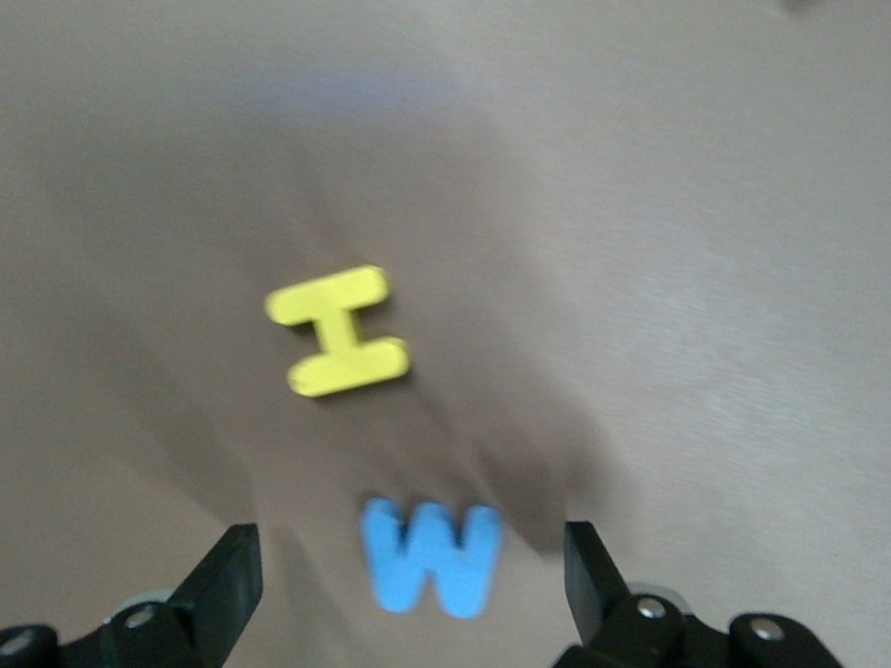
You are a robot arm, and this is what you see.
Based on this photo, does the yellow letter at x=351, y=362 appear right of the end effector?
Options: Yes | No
No
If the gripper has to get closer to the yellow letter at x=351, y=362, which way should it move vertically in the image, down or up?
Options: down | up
up
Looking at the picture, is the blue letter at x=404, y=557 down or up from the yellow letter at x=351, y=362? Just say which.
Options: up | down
down
